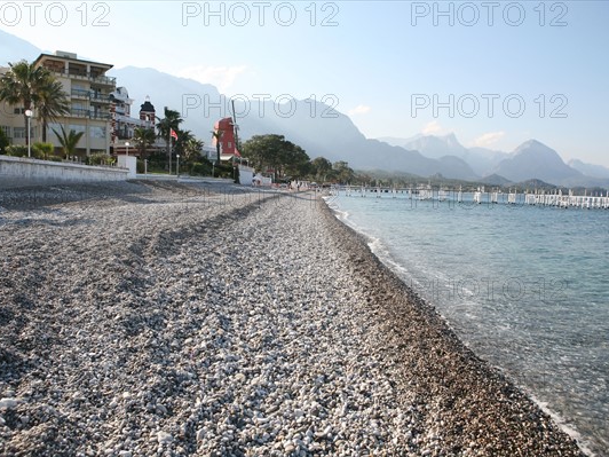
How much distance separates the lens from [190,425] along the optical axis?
486cm

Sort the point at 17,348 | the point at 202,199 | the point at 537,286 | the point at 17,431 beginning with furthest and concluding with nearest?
1. the point at 202,199
2. the point at 537,286
3. the point at 17,348
4. the point at 17,431

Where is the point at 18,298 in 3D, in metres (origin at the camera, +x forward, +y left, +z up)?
(7.21, 4.56, -1.12)

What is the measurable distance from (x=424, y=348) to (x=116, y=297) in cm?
566

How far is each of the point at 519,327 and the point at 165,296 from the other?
814cm

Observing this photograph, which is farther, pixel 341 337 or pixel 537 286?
pixel 537 286

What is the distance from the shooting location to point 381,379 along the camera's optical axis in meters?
6.81

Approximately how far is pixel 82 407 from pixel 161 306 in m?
3.53

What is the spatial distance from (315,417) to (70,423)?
264cm

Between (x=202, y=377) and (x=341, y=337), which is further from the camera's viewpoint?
(x=341, y=337)

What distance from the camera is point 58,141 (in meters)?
49.2

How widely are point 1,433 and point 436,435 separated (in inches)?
180

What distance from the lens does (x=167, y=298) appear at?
8786 mm

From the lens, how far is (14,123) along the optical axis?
48.0m

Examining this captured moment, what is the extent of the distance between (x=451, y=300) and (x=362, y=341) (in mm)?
5598

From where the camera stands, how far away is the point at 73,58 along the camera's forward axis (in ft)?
169

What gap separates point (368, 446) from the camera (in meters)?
5.08

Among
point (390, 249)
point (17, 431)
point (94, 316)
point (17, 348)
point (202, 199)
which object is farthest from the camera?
point (202, 199)

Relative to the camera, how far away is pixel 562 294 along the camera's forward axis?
50.0 ft

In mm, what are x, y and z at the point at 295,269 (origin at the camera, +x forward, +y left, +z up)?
(14099, 269, -1269)

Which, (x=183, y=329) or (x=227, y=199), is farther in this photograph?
(x=227, y=199)

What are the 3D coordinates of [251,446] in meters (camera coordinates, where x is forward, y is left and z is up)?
(4.75, 0.55, -2.26)

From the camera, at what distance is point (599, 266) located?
76.9 feet
